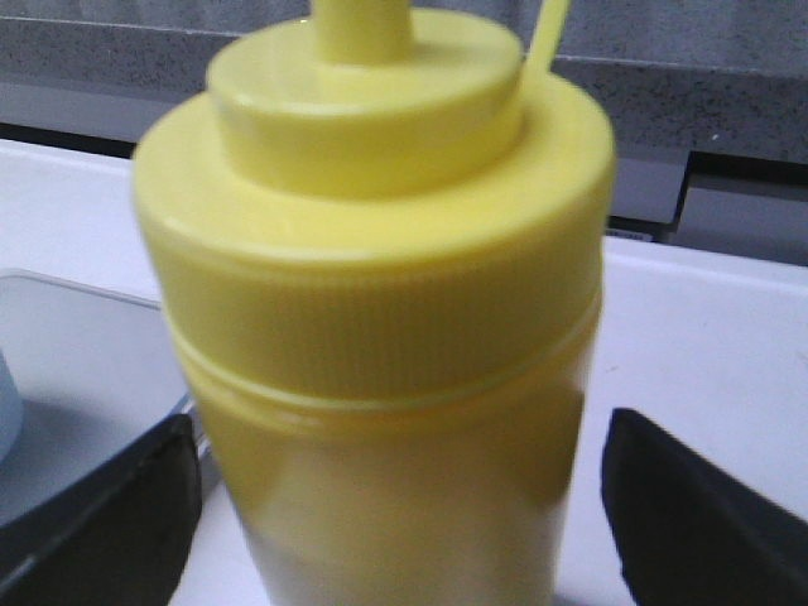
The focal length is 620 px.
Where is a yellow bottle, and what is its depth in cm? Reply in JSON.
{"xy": [371, 213], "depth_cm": 6.4}
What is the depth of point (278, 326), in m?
0.07
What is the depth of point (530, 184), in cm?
6.9
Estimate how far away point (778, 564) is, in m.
0.07
